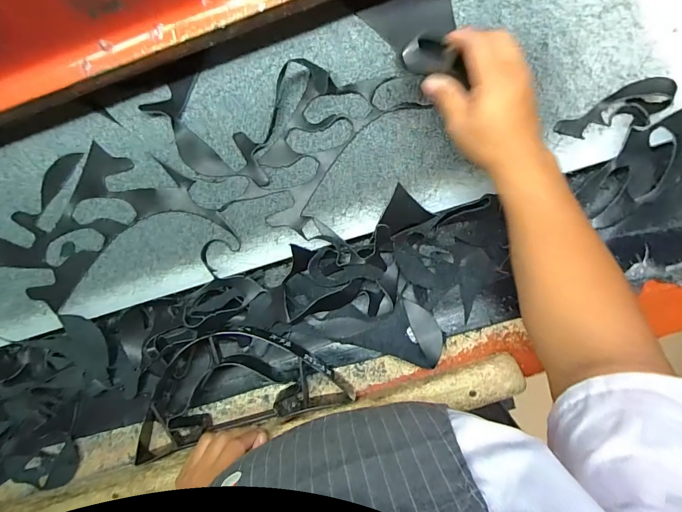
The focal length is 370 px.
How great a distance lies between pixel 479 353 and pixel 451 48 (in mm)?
331

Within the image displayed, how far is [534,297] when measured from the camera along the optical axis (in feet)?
1.140

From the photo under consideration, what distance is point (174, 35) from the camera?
1.200 feet

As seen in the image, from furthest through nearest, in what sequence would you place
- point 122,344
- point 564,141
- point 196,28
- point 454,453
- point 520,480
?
point 122,344 → point 564,141 → point 196,28 → point 454,453 → point 520,480

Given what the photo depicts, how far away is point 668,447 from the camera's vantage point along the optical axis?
22.3cm

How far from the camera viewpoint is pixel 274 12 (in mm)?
373

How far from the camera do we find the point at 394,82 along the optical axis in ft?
1.391

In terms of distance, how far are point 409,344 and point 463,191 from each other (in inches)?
7.38

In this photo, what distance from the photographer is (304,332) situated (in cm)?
46.7

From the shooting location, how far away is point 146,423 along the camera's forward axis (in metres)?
0.442

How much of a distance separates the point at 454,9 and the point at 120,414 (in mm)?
624

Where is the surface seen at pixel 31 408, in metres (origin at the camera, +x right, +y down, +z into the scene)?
(-0.392, 0.194, 0.472)

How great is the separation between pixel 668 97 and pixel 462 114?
24.5cm

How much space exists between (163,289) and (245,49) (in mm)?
299

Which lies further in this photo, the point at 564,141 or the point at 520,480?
the point at 564,141

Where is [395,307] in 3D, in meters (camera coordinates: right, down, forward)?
(0.067, 0.062, 0.455)

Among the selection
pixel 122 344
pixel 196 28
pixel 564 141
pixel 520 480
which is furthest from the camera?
pixel 122 344

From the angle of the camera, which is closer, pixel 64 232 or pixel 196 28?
pixel 196 28

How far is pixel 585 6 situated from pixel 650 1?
67 mm

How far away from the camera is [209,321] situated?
0.460 metres

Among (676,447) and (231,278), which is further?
(231,278)

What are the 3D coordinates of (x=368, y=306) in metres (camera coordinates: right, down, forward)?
(0.034, 0.062, 0.456)

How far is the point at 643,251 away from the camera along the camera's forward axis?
0.431m
